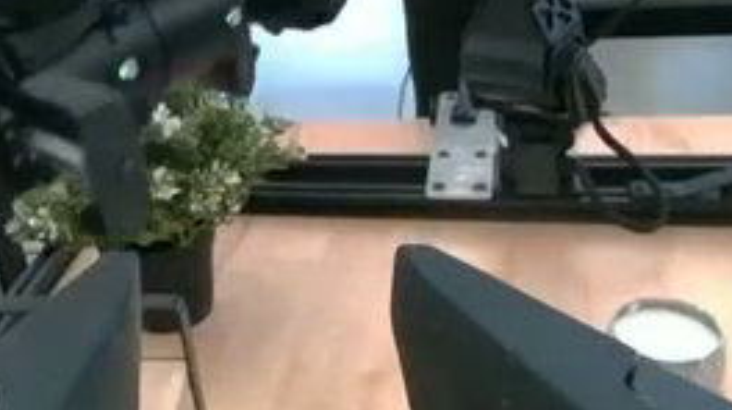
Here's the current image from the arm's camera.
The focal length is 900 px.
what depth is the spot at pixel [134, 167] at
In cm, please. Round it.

28

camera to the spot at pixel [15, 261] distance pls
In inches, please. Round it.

29

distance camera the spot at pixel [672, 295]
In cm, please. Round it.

66

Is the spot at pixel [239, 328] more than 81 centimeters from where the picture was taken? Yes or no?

No.

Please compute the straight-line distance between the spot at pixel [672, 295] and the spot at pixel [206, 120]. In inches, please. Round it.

13

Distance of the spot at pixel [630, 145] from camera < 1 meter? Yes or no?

Yes.

